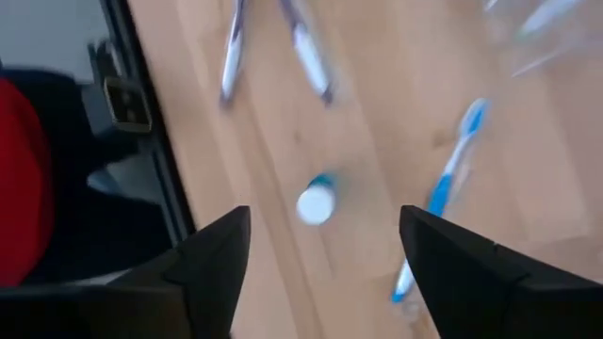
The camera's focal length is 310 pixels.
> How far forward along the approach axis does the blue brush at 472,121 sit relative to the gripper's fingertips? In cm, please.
Approx. 14.5 cm
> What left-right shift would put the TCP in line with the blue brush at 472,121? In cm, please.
Right by 12.7 cm
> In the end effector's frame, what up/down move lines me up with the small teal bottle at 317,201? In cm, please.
Down by 3.1 cm
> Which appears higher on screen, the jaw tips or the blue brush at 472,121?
The blue brush at 472,121
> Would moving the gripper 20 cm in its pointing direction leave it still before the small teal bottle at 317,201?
No
